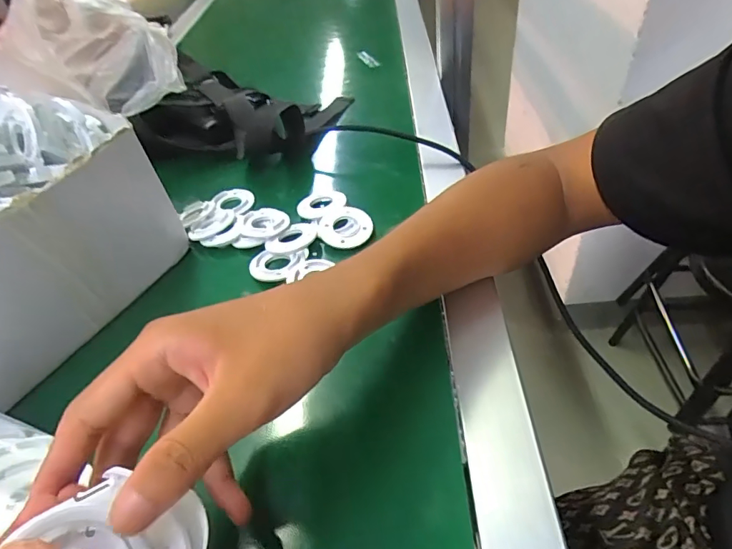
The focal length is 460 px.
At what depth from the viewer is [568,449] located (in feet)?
3.994

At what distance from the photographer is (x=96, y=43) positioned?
0.454 meters

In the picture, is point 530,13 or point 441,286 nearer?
point 441,286

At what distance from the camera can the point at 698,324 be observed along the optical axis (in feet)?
3.866

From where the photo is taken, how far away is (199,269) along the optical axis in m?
0.392

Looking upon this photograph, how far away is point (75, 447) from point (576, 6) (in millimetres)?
1607

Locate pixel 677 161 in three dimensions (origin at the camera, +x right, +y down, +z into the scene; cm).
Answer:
(17.3, -6.3, 25.5)

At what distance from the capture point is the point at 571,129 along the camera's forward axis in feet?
4.486

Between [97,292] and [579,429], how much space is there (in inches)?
49.18

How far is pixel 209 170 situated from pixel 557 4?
4.187ft

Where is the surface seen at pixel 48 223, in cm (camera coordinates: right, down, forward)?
(-19.2, -3.1, 27.7)

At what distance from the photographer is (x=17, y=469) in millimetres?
232

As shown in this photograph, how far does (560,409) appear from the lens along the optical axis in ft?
4.086

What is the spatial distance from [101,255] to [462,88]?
0.486m

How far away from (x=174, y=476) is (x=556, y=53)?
1512 millimetres

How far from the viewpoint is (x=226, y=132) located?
1.629ft

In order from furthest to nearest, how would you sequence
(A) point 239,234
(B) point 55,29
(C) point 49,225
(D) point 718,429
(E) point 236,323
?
(D) point 718,429 > (B) point 55,29 > (A) point 239,234 > (C) point 49,225 > (E) point 236,323

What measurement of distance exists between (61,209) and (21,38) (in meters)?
0.202

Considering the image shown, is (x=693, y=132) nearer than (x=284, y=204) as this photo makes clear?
Yes

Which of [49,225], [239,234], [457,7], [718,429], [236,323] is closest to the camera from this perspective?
[236,323]

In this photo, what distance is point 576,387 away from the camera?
1.250m

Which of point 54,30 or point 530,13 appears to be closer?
point 54,30

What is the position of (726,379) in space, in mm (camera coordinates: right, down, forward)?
(689, 201, 879)
